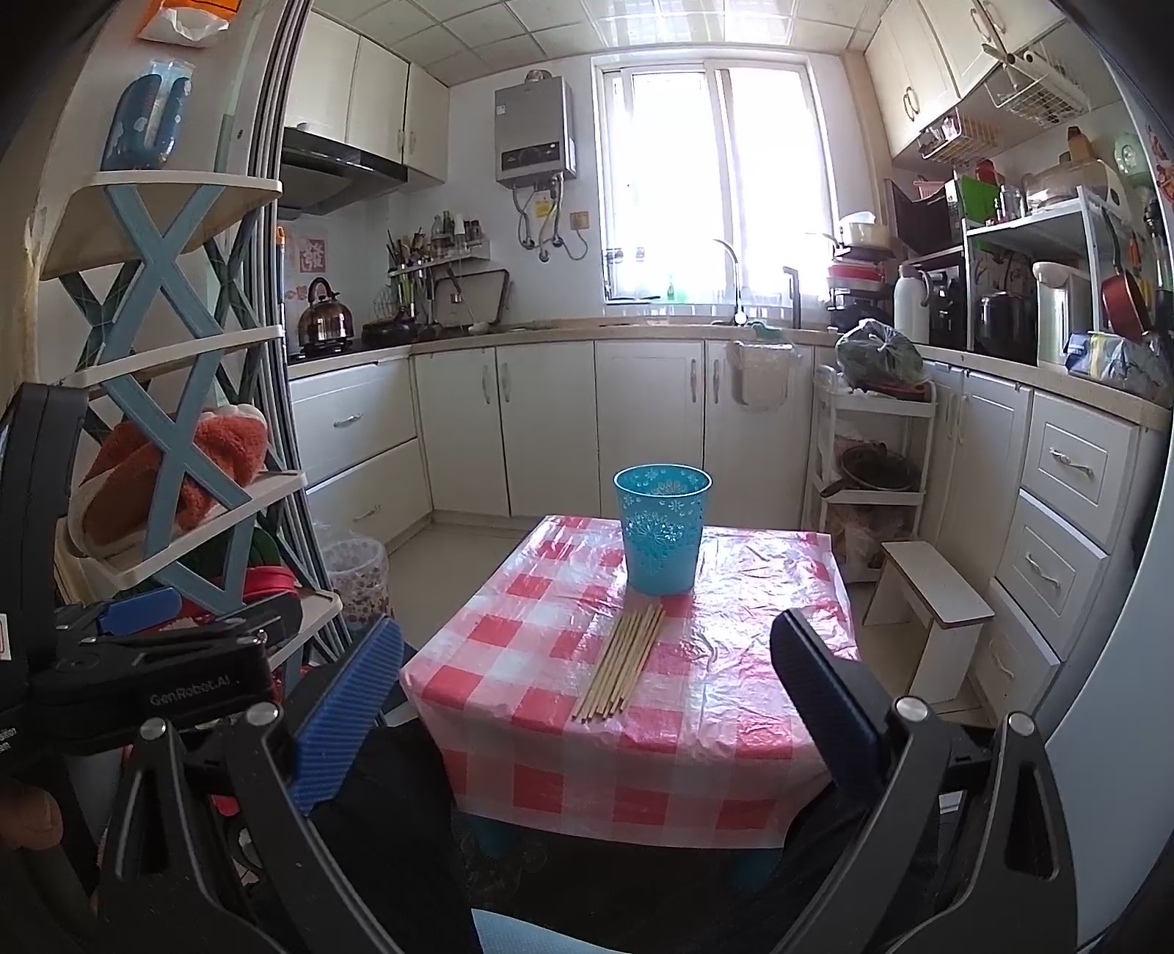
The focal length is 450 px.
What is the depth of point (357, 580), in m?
1.051
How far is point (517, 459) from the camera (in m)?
1.693
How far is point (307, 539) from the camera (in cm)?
65.5
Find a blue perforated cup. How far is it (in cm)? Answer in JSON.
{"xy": [662, 498], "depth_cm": 55.4}
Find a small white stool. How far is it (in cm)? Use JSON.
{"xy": [919, 581], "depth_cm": 82.9}
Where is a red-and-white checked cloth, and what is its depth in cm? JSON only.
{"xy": [711, 759], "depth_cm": 34.9}
